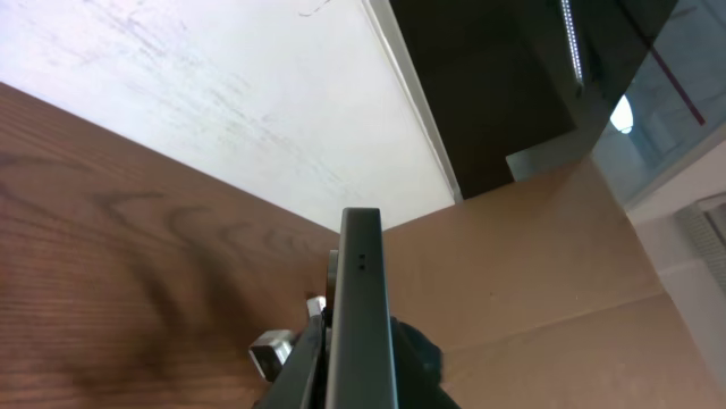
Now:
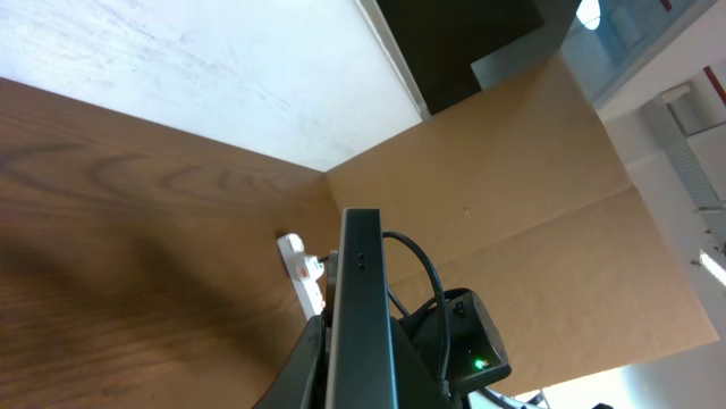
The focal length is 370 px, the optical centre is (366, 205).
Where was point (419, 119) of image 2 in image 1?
[452, 202]
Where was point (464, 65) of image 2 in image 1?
[499, 157]
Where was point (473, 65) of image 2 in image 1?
[508, 158]
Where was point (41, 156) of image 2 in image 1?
[136, 201]
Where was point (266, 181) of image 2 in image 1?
[304, 243]
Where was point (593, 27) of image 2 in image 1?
[627, 132]
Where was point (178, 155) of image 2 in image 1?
[236, 211]
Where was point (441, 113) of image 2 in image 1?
[474, 198]
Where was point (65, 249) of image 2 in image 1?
[138, 283]
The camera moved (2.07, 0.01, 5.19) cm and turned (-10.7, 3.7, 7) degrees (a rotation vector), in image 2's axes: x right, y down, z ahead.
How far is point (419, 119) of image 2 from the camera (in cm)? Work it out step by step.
Same point in image 1: (452, 202)
Lens distortion: small
Without the rotation = (452, 202) rotated by (10.7, -3.7, -7) degrees = (423, 123)
Disparity in x = 423 - 419 = 4 px, too small to triangulate
Depth ≈ 110.5 cm
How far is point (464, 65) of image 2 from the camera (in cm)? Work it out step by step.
Same point in image 1: (499, 157)
Lens distortion: small
Without the rotation = (499, 157) rotated by (10.7, -3.7, -7) degrees = (467, 71)
Disparity in y = 71 - 65 = 6 px, too small to triangulate
Depth ≈ 92.3 cm
